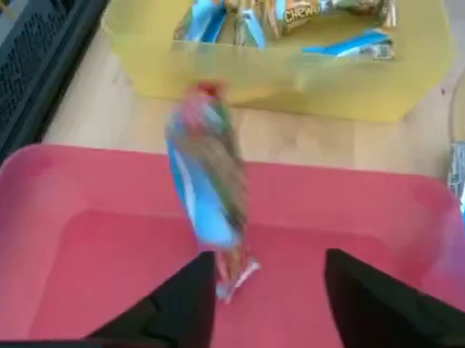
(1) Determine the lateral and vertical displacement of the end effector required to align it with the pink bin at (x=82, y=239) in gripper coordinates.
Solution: Move the gripper 12.1cm to the left and 5.8cm down.
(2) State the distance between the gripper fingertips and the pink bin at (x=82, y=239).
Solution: Something like 18.7cm.
